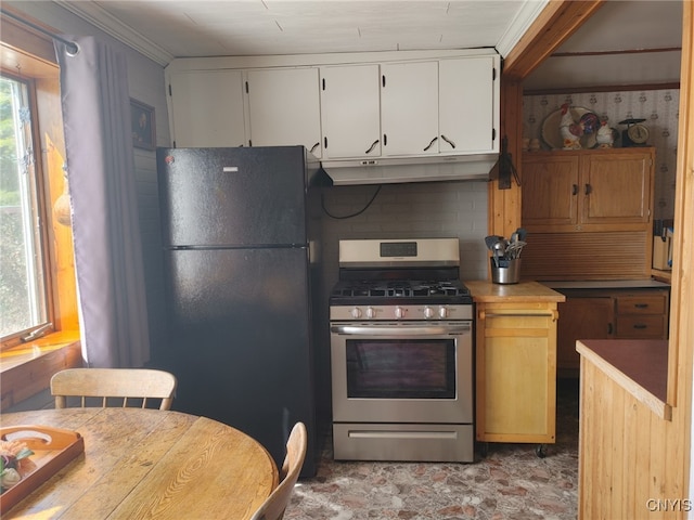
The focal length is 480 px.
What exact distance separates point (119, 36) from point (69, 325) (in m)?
1.43

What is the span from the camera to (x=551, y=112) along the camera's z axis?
362 centimetres

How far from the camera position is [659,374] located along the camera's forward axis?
135 cm

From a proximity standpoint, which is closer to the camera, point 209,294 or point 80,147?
point 80,147

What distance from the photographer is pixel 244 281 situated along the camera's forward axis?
236cm

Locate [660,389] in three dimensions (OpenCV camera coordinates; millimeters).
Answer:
(812, 335, 1232)

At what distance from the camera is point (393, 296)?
2.53m

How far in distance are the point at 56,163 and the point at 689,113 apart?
7.41 ft

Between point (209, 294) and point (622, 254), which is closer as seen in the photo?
point (209, 294)

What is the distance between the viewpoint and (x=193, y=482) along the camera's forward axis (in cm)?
108

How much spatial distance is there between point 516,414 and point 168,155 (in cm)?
226

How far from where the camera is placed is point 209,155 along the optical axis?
230cm

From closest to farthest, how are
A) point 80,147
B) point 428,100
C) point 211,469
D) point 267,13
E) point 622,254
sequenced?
point 211,469 < point 80,147 < point 267,13 < point 428,100 < point 622,254

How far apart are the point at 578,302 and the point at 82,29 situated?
10.9 feet

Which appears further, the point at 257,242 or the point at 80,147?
the point at 257,242

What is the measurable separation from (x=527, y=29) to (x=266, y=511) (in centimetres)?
231

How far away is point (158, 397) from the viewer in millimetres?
1652

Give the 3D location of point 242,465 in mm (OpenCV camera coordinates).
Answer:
(-253, 497, 1152)

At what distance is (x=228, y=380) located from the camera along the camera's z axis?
2.43 metres

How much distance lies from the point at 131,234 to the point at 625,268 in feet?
11.0

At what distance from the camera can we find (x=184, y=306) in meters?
2.39

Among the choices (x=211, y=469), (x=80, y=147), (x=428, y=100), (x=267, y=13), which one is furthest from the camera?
(x=428, y=100)

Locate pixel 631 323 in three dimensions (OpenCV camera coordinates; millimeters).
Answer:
(1986, 443, 3324)
